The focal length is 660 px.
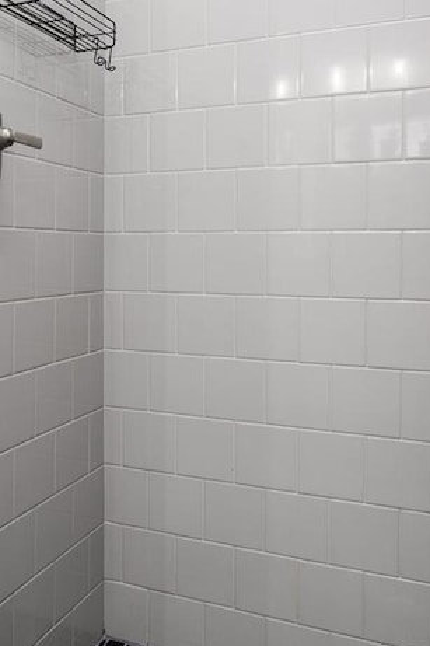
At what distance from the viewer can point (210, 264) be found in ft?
4.82

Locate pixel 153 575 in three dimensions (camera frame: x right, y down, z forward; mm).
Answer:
(-145, 572, 1602)

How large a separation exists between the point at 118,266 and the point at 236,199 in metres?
0.33

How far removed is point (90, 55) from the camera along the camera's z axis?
1450 mm

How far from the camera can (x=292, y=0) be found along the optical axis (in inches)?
53.1

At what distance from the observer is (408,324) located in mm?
1348

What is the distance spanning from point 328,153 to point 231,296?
37cm

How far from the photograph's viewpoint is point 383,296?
53.4 inches

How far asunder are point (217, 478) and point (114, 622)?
45 cm

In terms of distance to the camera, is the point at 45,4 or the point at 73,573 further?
the point at 73,573

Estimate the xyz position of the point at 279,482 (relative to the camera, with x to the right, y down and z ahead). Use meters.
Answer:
(0.13, 0.33, 1.48)

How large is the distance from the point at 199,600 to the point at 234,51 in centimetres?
122

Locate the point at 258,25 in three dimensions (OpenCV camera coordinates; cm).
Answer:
(9, -64, 138)

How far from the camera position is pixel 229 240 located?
1.45m

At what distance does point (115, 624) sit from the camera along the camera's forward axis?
1648 millimetres

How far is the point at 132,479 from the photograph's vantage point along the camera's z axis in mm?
1599

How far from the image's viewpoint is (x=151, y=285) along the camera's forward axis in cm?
153

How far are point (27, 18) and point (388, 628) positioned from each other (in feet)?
4.58

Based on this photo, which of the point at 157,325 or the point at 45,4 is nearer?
the point at 45,4

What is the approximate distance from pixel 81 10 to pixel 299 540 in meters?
1.24
